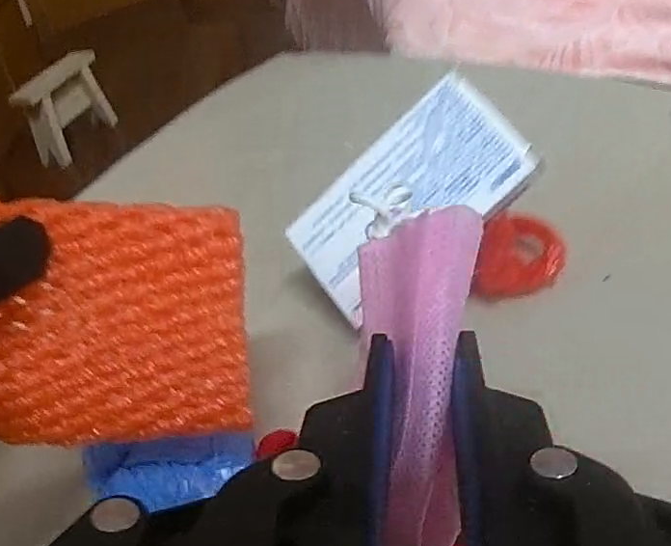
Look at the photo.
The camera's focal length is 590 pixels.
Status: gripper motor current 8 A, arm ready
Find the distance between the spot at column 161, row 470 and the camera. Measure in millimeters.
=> 203
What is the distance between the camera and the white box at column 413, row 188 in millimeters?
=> 239
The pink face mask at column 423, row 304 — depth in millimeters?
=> 116
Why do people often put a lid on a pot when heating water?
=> A lid keeps the heat in, so the water boils sooner.
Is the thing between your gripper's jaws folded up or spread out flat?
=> Folded up
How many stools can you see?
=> There is one stool.
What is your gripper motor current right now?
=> 8 A
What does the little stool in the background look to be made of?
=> Probably painted wood
